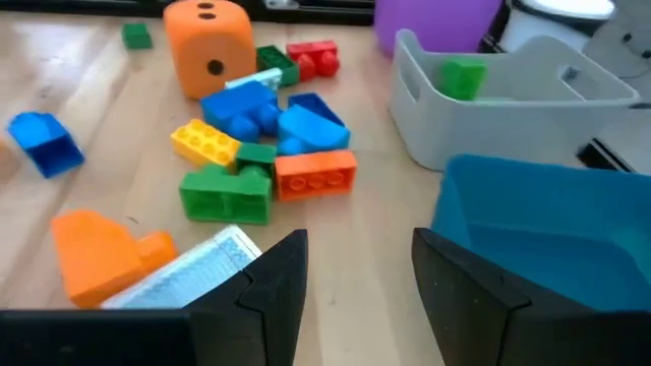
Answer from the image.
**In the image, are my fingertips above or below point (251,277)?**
above

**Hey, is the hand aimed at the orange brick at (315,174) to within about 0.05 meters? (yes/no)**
yes

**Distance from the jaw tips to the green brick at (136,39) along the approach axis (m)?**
0.360 meters

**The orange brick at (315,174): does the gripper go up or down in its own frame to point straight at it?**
down

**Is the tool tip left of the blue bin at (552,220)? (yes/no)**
yes

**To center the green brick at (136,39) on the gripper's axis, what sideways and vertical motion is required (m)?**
0.255 meters left, 0.084 meters up

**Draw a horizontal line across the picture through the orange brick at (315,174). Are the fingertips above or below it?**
below

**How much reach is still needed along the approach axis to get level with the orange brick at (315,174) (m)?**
0.156 meters

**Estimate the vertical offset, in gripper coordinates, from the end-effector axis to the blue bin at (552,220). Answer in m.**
0.064 meters down

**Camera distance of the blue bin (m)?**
0.264 meters

